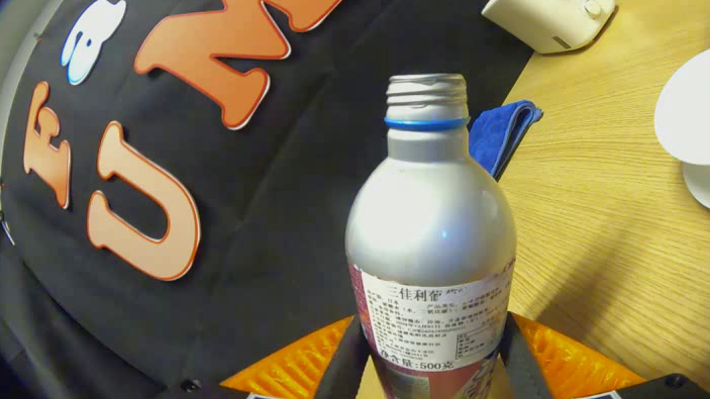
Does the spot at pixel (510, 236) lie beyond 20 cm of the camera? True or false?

false

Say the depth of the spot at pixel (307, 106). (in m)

0.475 m

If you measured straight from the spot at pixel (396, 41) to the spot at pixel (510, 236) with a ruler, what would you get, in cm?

47.5 cm

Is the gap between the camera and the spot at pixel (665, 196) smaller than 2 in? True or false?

false

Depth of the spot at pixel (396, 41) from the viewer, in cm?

46.0 cm

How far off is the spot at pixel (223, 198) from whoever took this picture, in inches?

19.6 in

